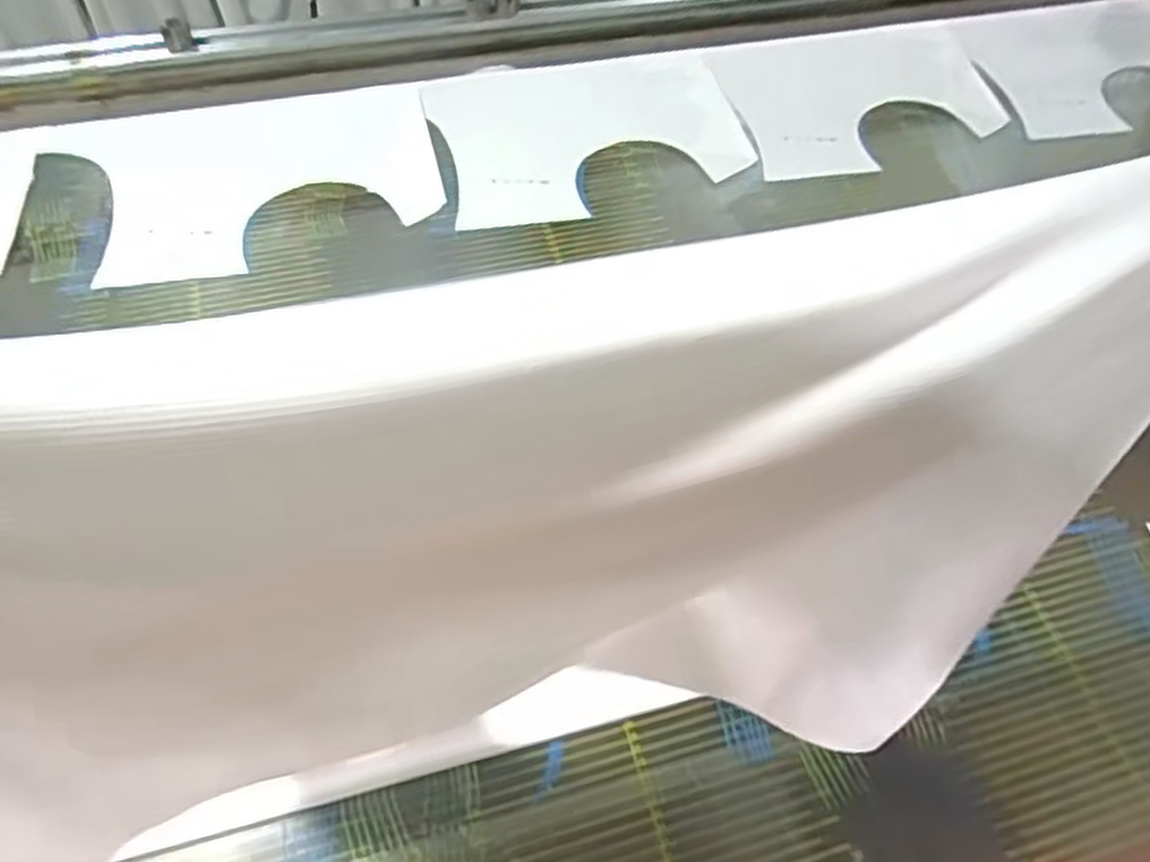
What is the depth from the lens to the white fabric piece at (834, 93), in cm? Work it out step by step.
Edge pixels: (741, 118), (991, 89)
Physical span parallel to the image plane ≈ 34.4 cm
Span in the image = √((991 - 741)² + (118 - 89)²) = 252 px
Focal length ≈ 820 px
Depth = focal length · physical span / span in the image = 820 · 34.4 / 252 = 111.9 cm
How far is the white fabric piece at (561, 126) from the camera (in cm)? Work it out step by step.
Edge pixels: (452, 158), (738, 117)
Physical span parallel to the image plane ≈ 38.4 cm
Span in the image = √((738 - 452)² + (158 - 117)²) = 289 px
Depth = focal length · physical span / span in the image = 820 · 38.4 / 289 = 109.0 cm
